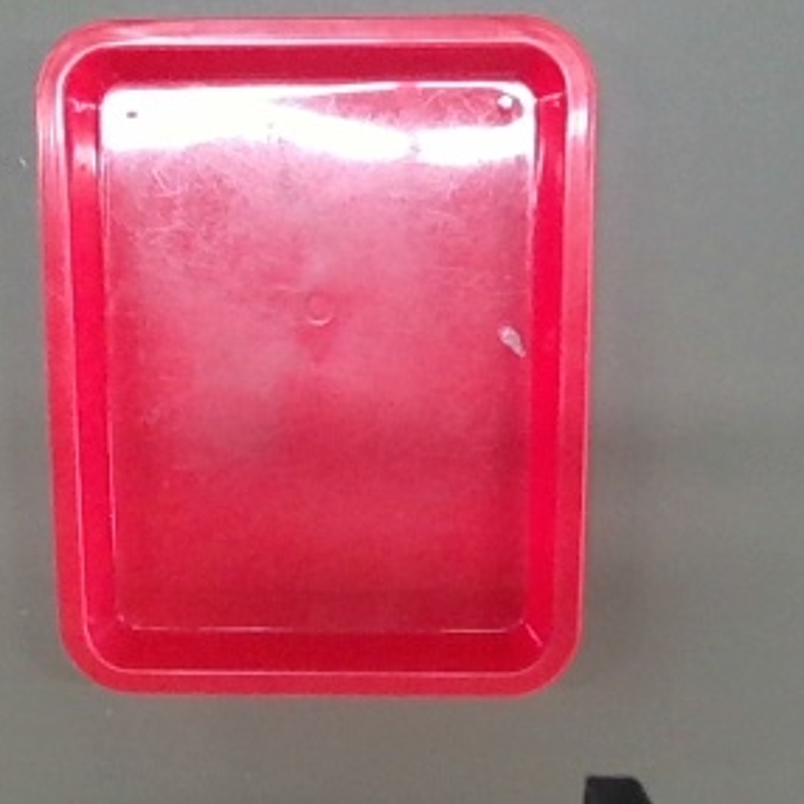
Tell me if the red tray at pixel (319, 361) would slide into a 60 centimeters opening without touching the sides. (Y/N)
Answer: Y
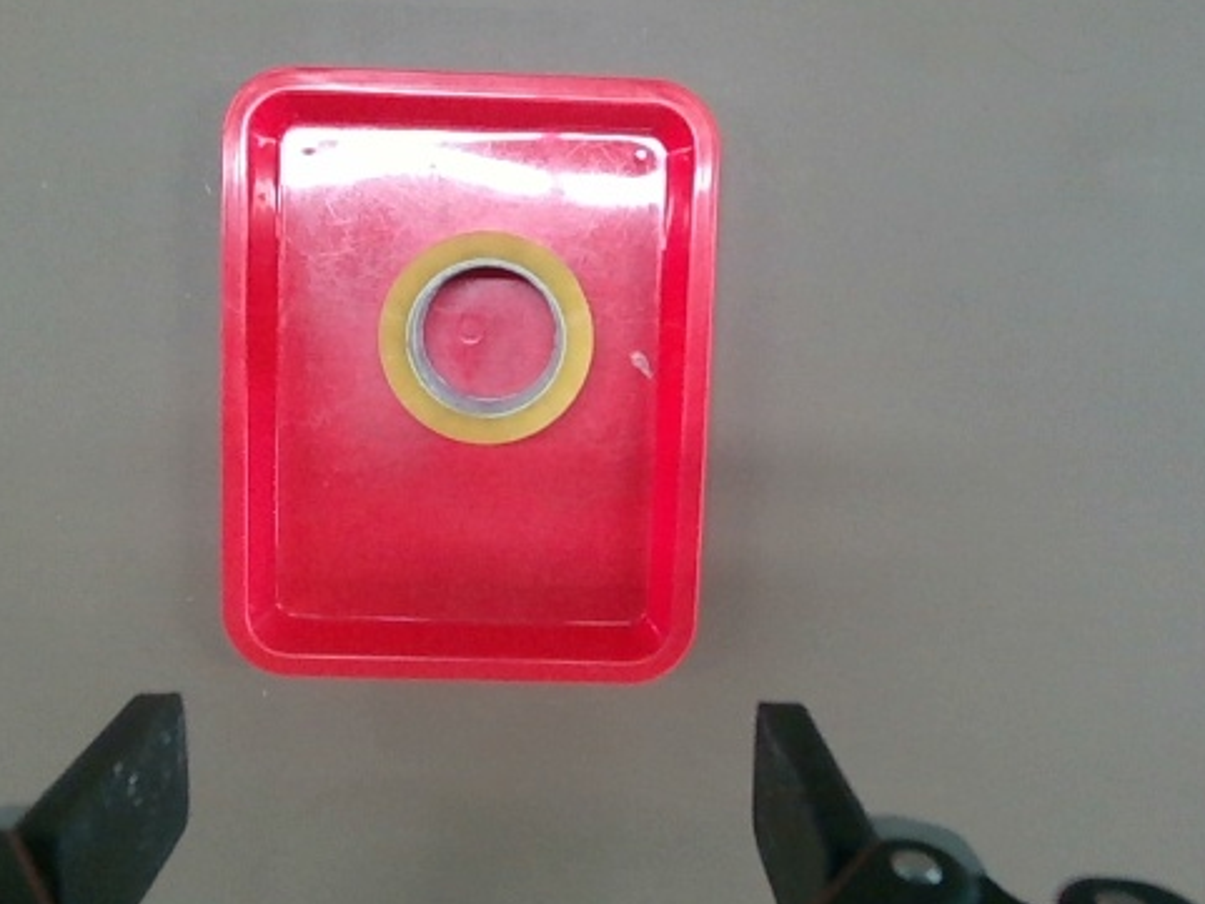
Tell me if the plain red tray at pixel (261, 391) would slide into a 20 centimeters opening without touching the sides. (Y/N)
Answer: N
